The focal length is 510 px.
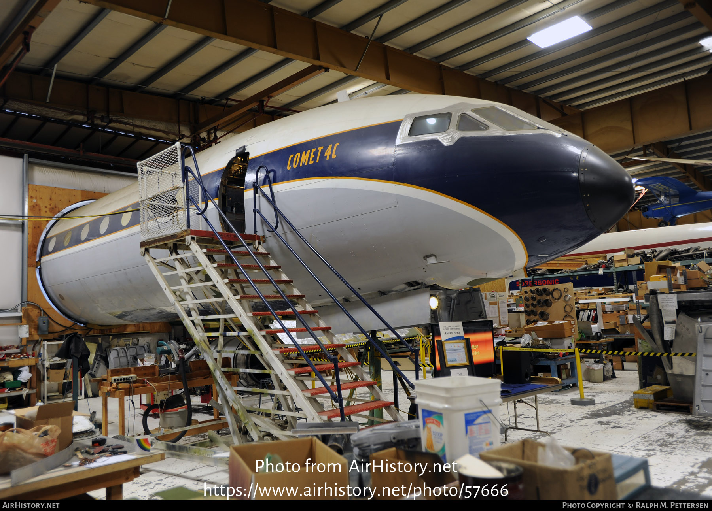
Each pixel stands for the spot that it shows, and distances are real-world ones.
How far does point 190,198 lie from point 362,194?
2961 millimetres

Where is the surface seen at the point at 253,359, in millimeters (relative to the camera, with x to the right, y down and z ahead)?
(-2132, 2169, 10578)

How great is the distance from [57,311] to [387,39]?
1155cm

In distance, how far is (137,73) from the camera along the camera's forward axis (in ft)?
45.0

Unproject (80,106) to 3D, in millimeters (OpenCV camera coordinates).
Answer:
(-7586, -4117, 13969)

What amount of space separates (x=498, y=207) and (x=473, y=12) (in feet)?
24.0

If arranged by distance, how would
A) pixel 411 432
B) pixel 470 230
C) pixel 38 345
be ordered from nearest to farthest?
pixel 411 432 → pixel 470 230 → pixel 38 345

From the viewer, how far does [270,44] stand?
10.2m

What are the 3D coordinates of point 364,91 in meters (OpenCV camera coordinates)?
(0.27, -4.93, 15.21)

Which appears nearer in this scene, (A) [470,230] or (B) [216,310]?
(A) [470,230]

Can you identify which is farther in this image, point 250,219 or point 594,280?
point 594,280

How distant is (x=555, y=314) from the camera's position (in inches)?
555

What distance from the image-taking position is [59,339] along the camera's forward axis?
14.4m

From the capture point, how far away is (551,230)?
5812 millimetres

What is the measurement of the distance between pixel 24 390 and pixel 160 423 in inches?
187

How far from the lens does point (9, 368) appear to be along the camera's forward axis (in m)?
11.3

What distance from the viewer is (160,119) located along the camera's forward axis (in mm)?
15086

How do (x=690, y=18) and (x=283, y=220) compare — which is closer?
(x=283, y=220)

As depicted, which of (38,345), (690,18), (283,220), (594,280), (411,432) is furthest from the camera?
(594,280)

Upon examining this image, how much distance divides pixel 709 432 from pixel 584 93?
12.1 meters

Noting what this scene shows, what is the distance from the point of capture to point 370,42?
11797 mm

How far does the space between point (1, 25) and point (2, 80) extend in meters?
2.02

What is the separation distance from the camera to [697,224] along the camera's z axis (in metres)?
21.0
